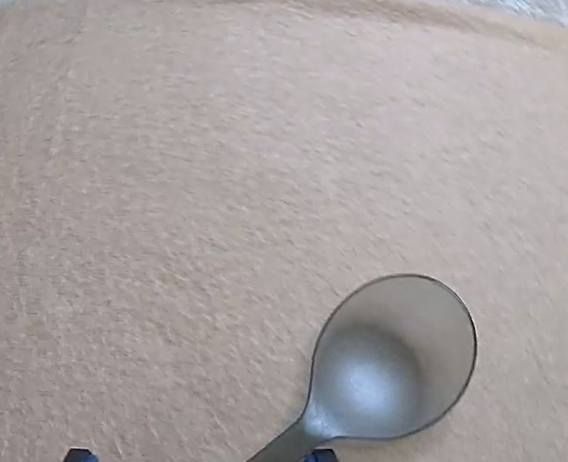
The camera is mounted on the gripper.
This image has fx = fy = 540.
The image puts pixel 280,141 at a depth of six inches.
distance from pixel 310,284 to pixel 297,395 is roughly one inch
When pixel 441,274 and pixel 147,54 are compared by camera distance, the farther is pixel 147,54.
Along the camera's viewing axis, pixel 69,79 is six inches out.
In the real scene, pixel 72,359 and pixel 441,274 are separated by four inches, point to point.
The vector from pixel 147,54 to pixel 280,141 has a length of two inches.
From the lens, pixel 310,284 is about five inches away.
